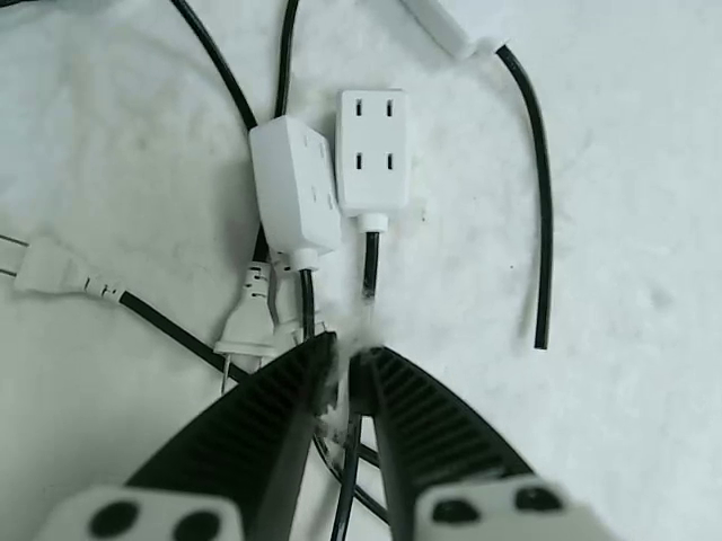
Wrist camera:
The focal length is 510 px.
Which is at a greater distance from the camera, the spot at <505, 246> or the spot at <430, 441>?
Answer:
The spot at <505, 246>
Quick one: depth of the spot at <676, 262>?
Answer:
21.4 centimetres
I'm checking: the spot at <315, 47> further than 9 centimetres from the camera?
Answer:
Yes
What's the depth of the spot at <658, 437> in this frame?
Answer:
20.5 centimetres
what depth is the spot at <711, 460> at
Answer:
20.4 centimetres
Could you estimate how far the spot at <359, 307> is from the camera?
Answer:
20.9 centimetres
How far from the spot at <658, 437> is the spot at <359, 307>?
Answer:
13.0 centimetres
